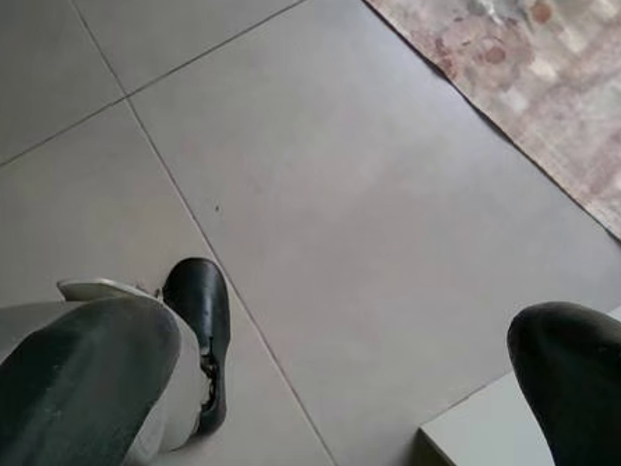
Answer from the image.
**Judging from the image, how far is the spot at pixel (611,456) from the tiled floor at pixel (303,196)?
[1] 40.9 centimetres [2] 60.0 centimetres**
2

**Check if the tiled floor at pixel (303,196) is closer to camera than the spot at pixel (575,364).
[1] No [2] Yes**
1

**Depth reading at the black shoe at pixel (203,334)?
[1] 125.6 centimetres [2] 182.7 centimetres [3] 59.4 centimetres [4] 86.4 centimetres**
3

